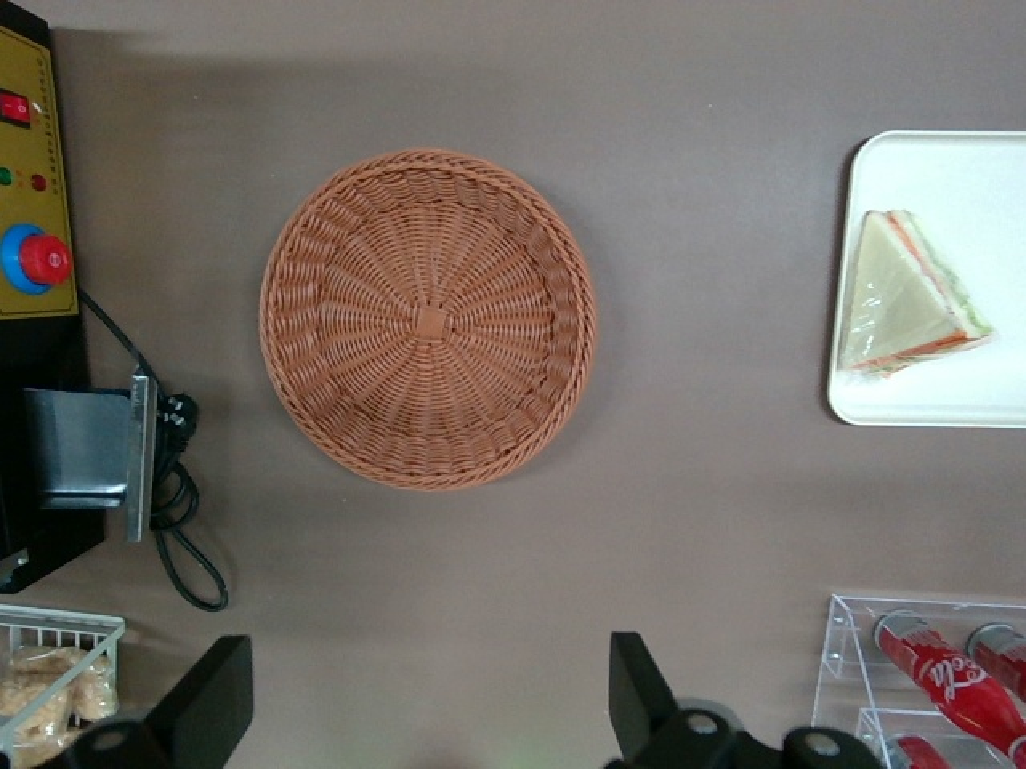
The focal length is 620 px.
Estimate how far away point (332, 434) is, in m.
0.566
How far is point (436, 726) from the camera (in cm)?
66.1
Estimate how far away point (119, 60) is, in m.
0.558
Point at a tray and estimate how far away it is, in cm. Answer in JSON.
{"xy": [962, 175], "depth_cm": 55.7}
